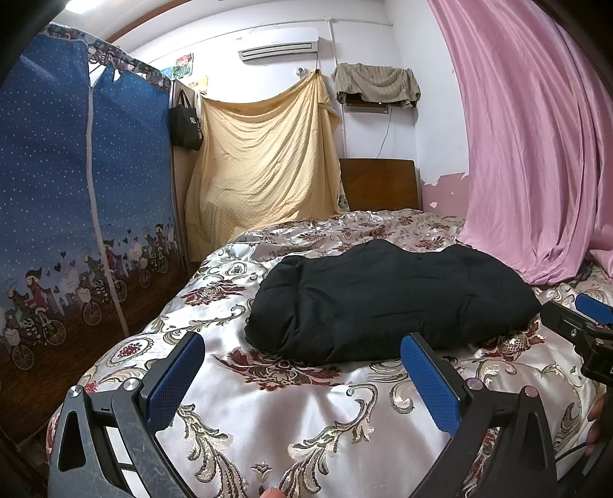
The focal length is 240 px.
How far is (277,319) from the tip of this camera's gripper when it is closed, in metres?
0.18

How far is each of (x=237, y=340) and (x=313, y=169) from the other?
1.58m

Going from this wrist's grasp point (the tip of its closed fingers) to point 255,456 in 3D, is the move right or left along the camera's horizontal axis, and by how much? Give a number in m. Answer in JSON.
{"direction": "left", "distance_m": 0.033}

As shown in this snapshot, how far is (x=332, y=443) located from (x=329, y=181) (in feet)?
6.44

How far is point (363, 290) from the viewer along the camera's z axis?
0.33m

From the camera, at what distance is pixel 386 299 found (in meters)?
0.31

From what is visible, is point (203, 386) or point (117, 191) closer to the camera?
point (203, 386)

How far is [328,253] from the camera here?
2.853ft

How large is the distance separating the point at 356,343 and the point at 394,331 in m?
0.05

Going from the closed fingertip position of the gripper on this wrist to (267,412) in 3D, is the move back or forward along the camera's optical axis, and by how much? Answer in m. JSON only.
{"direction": "forward", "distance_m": 0.033}

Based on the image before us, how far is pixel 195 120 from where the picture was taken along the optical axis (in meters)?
1.32

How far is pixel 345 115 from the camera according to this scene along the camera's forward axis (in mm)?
1841

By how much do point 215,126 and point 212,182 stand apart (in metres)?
0.57

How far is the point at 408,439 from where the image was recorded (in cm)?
12.9

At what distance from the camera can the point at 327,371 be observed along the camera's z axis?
0.29 m

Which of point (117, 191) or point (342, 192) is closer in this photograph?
point (117, 191)

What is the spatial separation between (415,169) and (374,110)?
68.9cm

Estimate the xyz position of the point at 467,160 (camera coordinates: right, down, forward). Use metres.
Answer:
(1.088, -0.696, 1.165)

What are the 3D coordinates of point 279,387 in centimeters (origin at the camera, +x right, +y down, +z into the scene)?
(-2.1, 10.9, 19.3)

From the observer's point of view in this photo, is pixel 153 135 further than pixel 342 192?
No

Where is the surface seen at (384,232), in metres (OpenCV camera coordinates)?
(0.424, -0.176, 1.179)

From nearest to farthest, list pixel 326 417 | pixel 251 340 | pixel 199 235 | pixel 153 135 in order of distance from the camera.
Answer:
1. pixel 326 417
2. pixel 251 340
3. pixel 153 135
4. pixel 199 235

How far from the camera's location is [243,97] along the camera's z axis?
1.77m

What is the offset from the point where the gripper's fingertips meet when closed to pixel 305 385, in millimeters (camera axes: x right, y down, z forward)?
(2, 80, 75)

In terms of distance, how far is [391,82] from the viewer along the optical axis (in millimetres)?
1568

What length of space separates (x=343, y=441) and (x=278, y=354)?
0.559ft

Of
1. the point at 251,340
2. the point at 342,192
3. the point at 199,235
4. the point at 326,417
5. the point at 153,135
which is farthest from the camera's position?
the point at 342,192
